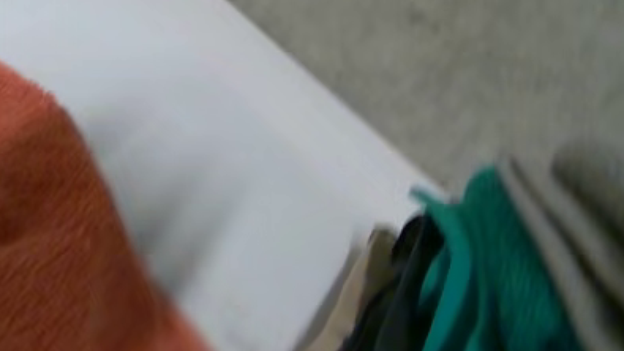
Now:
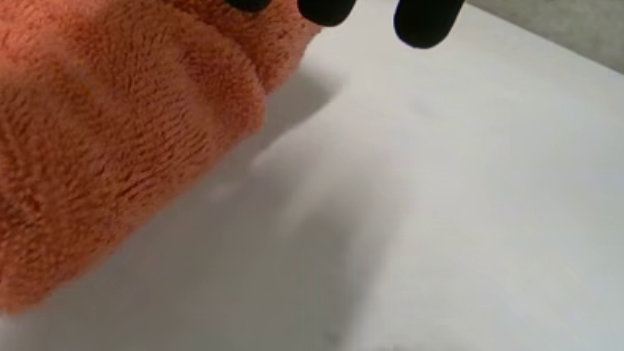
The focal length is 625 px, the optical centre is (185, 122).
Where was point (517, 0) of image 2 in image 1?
out of view
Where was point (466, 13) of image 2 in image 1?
out of view
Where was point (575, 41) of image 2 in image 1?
out of view
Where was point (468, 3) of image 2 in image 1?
out of view
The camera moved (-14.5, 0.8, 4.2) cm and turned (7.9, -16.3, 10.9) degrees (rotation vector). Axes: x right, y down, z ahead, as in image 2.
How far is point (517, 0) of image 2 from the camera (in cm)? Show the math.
Same point in image 1: out of view, so can't triangulate
Depth ~ 57.0 cm
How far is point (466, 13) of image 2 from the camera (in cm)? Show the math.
Same point in image 1: out of view, so can't triangulate
Depth ~ 56.0 cm
